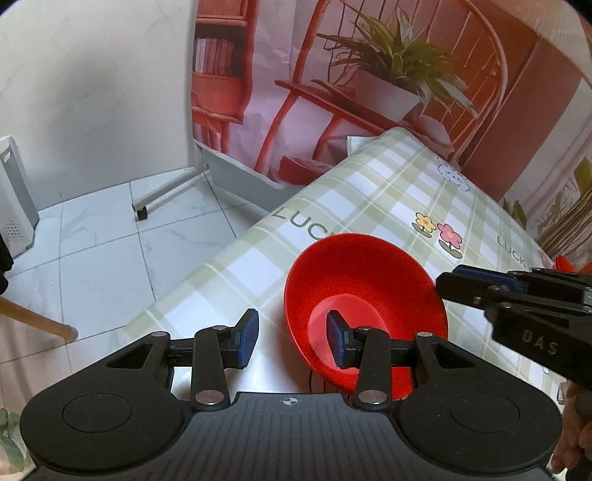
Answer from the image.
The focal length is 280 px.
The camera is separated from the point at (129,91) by 704 mm.
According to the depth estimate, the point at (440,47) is 339 mm from the camera.
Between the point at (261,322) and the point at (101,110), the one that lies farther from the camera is the point at (101,110).
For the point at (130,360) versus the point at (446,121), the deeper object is the point at (446,121).
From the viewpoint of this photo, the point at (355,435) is 45 mm away.
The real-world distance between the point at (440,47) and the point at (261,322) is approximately 520 mm.
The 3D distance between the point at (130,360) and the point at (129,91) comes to 965 mm.
